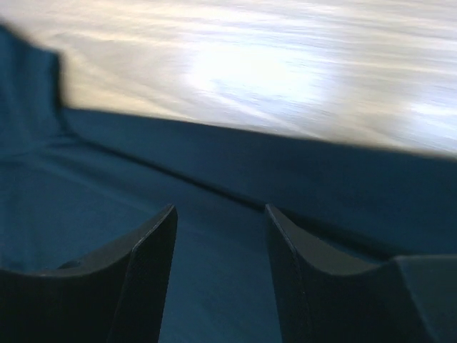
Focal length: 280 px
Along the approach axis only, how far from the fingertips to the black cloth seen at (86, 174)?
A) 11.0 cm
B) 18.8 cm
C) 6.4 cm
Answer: A)
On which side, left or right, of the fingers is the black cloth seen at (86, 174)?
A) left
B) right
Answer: A)
